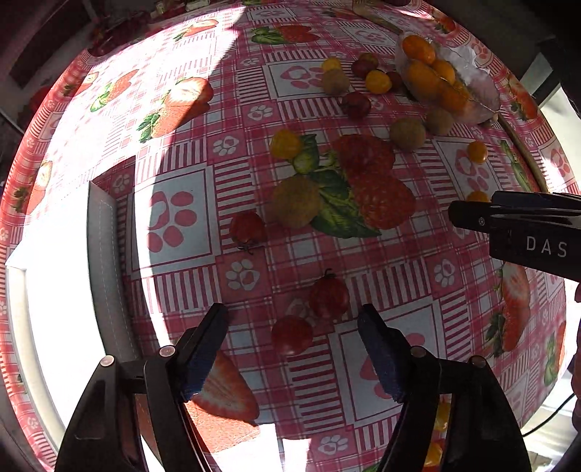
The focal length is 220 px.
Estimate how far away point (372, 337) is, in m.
0.09
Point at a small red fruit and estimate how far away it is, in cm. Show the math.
Pixel: (247, 227)
Endpoints: (237, 213), (257, 245)
Size in pixels = √((257 − 237)² + (245 − 213)²) = 38 px
True size ≈ 2.1 cm
Distance = focal length × true size ÷ size in pixels = 220 × 2.1 ÷ 38 = 12.2 cm
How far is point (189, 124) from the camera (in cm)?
15.1
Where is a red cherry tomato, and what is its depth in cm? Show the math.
Pixel: (291, 333)
Endpoints: (271, 335), (313, 335)
Size in pixels = 313 − 271 = 42 px
True size ≈ 2.1 cm
Distance = focal length × true size ÷ size in pixels = 220 × 2.1 ÷ 42 = 11.0 cm
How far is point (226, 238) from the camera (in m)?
0.13
